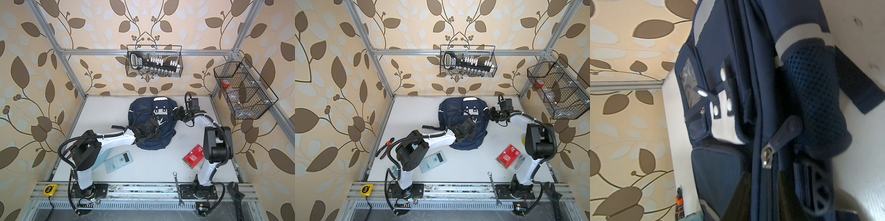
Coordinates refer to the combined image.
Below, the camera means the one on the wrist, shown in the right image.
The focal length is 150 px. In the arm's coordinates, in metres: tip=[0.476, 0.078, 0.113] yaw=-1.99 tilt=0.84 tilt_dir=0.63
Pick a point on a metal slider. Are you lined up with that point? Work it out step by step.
Metal slider: pixel (766, 157)
Going straight down, the gripper lands at: (787, 164)
Offset right in the image ≈ -0.011 m
Offset up in the image ≈ 0.006 m
Image right, in the arm's axes = (cos(yaw), sin(yaw)) = (cos(-1.99), sin(-1.99)) = (-0.407, -0.913)
Image up, in the arm's axes = (-sin(yaw), cos(yaw)) = (0.913, -0.407)
Move = offset right * image right + offset up * image up = -0.011 * (-0.407, -0.913) + 0.006 * (0.913, -0.407) = (0.010, 0.008) m
Target = tip + move = (0.476, 0.078) + (0.010, 0.008) = (0.486, 0.086) m
Length of the move = sqrt(0.010^2 + 0.008^2) = 0.013 m
Lined up (within 0.02 m)? 0.013 < 0.02, so yes
